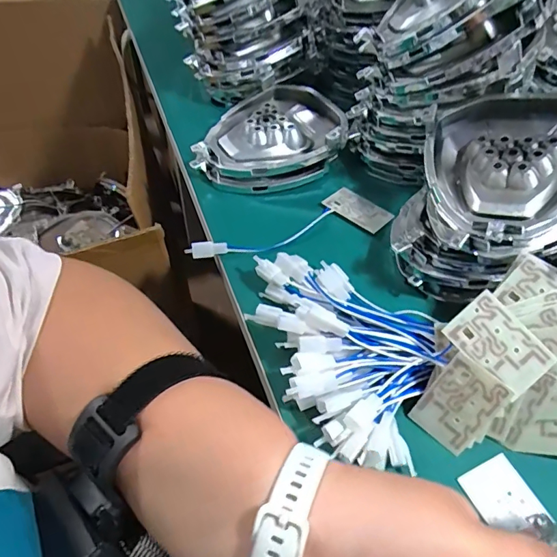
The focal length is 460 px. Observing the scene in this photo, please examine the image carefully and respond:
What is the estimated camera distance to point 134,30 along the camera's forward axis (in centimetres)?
69.3

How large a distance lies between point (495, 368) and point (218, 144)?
0.332m

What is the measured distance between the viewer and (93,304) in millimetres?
265

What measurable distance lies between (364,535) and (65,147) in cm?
107.1

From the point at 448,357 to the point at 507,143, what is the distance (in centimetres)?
16.9

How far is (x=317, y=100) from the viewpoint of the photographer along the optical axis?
0.496 metres

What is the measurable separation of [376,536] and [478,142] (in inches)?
11.78

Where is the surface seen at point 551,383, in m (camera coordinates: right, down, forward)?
(0.171, 0.065, 0.289)

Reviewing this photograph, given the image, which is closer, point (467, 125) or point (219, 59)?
point (467, 125)

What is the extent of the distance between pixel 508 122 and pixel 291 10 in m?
0.257

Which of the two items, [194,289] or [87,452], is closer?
[87,452]

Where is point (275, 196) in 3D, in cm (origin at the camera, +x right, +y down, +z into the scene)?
(-0.3, -8.2, 46.0)

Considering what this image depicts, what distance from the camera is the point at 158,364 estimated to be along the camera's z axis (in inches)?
9.26

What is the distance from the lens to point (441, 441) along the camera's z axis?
1.003 ft

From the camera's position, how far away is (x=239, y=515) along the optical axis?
0.182 metres

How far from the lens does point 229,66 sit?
1.684 feet

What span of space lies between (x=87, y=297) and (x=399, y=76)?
1.053 feet

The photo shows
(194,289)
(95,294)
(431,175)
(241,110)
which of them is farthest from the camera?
(194,289)

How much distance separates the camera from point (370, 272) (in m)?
0.405

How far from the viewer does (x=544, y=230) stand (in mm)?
316

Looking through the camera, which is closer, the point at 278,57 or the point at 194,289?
the point at 278,57

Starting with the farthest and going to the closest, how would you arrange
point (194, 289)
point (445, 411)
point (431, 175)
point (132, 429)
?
point (194, 289) → point (431, 175) → point (445, 411) → point (132, 429)

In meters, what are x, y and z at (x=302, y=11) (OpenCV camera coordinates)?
(0.026, -0.285, 0.494)
